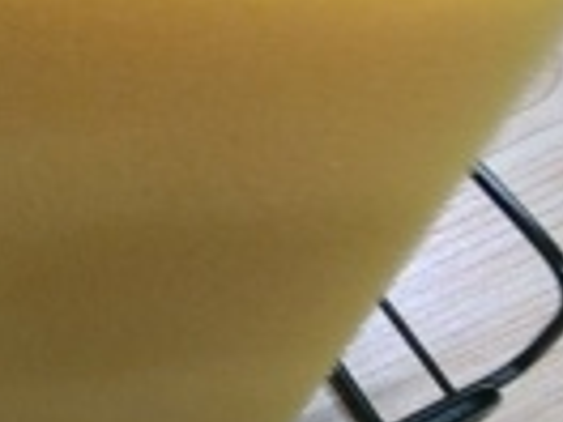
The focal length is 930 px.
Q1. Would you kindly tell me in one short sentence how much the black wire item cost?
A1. I'm sorry, but the photo can't show what it cost.

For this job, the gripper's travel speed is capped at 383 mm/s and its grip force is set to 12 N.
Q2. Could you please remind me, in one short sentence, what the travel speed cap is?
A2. The travel speed is capped at 383 mm/s.

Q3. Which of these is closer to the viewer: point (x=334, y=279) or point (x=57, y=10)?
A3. point (x=57, y=10)

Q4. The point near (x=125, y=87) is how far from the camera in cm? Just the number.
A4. 7.9

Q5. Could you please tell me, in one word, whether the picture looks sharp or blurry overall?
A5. Blurry.

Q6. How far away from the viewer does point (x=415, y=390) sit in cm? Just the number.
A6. 21.7

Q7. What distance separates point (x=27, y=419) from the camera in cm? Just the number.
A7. 13.0

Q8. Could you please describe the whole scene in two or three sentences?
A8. A large, plain yellowish surface fills most of the view, with a slanted edge running down the right side. Beyond that edge, parts of a black wire item can be seen on a pale surface with a wood-like grain.

